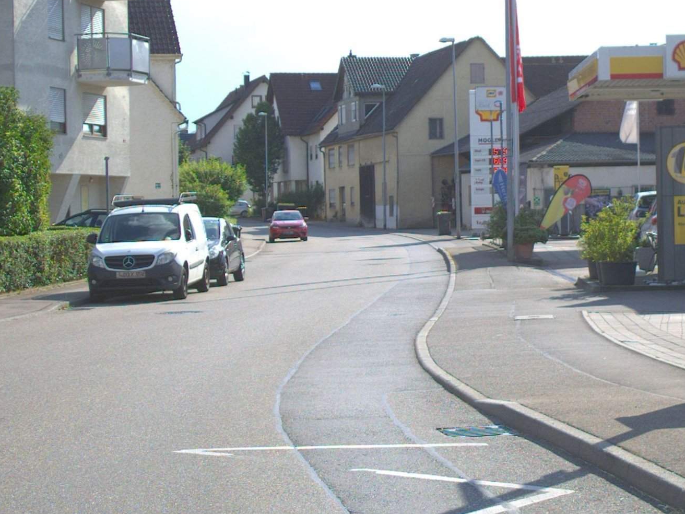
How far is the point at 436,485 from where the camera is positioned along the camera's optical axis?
9.73 meters

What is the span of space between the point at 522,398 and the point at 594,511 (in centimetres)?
451

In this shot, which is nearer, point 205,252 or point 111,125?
point 205,252

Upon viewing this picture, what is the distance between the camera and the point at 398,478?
992 cm

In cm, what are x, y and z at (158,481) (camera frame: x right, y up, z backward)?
(-102, -123, -990)

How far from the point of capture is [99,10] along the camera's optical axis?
56.0 meters

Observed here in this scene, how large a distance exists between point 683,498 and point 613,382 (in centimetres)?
535

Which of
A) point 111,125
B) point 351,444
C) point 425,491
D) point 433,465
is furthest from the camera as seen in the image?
point 111,125

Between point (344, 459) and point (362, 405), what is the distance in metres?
3.01

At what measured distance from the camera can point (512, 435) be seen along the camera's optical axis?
39.1 feet

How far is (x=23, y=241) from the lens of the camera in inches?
1297

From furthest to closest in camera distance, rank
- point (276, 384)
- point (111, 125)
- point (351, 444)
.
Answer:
1. point (111, 125)
2. point (276, 384)
3. point (351, 444)

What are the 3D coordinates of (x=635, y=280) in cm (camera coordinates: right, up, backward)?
(475, -39, -2905)

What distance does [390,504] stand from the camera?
9063 mm

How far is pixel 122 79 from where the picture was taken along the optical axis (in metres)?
56.8

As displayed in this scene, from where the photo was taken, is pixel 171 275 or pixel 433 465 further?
pixel 171 275

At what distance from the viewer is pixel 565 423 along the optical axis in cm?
1146

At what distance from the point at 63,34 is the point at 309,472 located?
44.7 meters

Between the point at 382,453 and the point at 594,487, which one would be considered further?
the point at 382,453

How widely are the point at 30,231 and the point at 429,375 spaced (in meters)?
22.5

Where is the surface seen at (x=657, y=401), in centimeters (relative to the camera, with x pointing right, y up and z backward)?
(220, -100, -1251)

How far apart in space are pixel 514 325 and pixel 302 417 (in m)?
8.94

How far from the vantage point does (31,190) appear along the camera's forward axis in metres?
36.7
